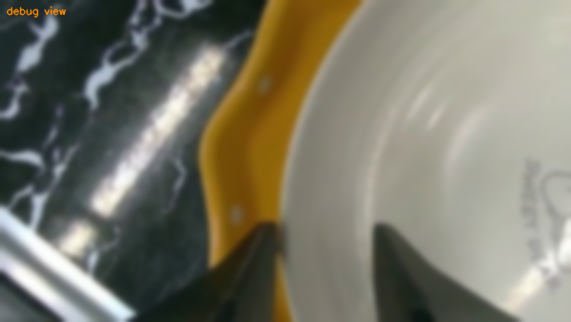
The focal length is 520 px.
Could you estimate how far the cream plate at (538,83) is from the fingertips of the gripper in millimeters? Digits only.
80
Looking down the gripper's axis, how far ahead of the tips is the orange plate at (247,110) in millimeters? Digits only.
34
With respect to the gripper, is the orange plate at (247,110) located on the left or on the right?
left
